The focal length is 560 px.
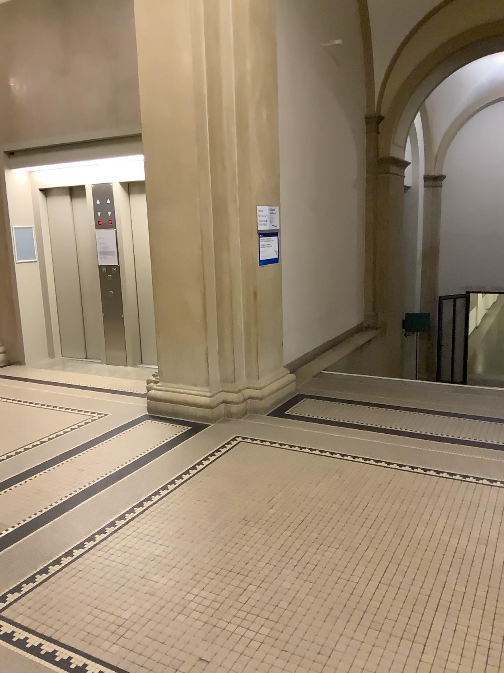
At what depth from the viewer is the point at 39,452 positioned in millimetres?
4145

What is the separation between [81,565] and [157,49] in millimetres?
3675

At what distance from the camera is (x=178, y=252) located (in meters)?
4.68

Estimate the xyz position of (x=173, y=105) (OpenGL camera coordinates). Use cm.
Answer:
(-62, 178, -443)

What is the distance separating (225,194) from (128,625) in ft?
11.0

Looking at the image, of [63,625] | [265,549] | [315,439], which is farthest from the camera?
[315,439]

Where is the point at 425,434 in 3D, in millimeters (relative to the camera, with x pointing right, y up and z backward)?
(1340, -803, -4293)

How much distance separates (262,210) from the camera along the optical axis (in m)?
4.88

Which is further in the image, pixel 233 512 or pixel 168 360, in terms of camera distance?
pixel 168 360

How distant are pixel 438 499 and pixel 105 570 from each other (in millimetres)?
1903

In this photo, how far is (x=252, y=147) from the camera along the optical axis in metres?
4.77

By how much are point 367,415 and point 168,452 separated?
173 cm

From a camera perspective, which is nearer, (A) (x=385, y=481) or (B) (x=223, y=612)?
(B) (x=223, y=612)

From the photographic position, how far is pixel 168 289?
474cm

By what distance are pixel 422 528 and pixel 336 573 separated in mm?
634

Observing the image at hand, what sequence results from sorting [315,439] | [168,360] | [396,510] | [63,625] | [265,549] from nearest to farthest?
[63,625]
[265,549]
[396,510]
[315,439]
[168,360]

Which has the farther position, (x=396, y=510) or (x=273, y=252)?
(x=273, y=252)

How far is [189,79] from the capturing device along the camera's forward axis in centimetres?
443

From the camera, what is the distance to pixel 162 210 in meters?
4.58

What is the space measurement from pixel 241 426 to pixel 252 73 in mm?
2943

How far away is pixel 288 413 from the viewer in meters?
4.84

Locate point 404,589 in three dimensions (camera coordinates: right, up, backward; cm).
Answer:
(68, -115, -249)

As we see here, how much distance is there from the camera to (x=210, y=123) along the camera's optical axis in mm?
4531
